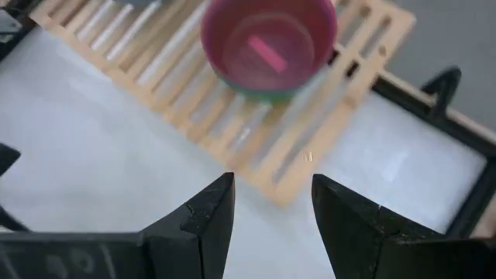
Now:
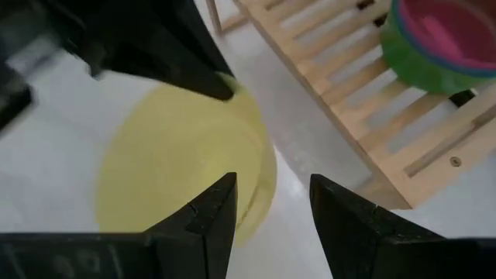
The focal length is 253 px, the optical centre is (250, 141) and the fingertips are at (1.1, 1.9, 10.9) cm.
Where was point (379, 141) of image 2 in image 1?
[244, 160]
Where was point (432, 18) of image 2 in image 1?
[256, 37]
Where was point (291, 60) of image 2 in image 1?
[155, 112]
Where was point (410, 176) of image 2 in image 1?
[276, 182]
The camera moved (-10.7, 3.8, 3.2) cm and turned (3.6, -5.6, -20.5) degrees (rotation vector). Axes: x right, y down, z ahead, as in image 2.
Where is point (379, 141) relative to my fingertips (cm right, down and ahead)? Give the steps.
In image 1: (244, 160)
Lens distortion: small
Corrected for the turn = (244, 160) rotated by (-3.6, 5.6, 20.5) degrees = (259, 177)
Shift in x = 259 - 379 = -120 px
Pixels from centre = 259 - 250 = 9 px
Depth = (focal length · move right - pixels from centre · move ahead) / shift = (253 · (-10.7) - 9 · 3.2) / (-120) = (-2707.1 - 28.8) / (-120) = -2735.9 / (-120) = 22.8 cm
Right of the camera = (x - centre x) · depth / focal length = (379 - 250) · 22.8 / 253 = 11.6 cm
Down from the camera = (y - centre y) · depth / focal length = (141 - 141) · 22.8 / 253 = 0.0 cm
From the fingertips = (right, down, depth) - fingertips = (11.6, 0.0, 22.8) - (1.1, 1.9, 10.9) = (10.5, -1.9, 11.9) cm
If I closed now, would that point be between the fingertips? no
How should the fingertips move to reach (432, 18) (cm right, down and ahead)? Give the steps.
In image 1: (256, 37)
Lens distortion: small
Corrected for the turn = (256, 37) rotated by (-3.6, 5.6, 20.5) degrees = (313, 66)
Shift in x = 313 - 432 = -119 px
Pixels from centre = 313 - 250 = 63 px
Depth = (focal length · move right - pixels from centre · move ahead) / shift = (253 · (-10.7) - 63 · 3.2) / (-119) = (-2707.1 - 201.6) / (-119) = -2908.7 / (-119) = 24.4 cm
Right of the camera ≈ 17.8 cm
Down from the camera ≈ -12.1 cm
From the fingertips = (right, down, depth) - fingertips = (17.8, -12.1, 24.4) - (1.1, 1.9, 10.9) = (16.7, -14.0, 13.5) cm
If I closed now, would that point be between the fingertips? no
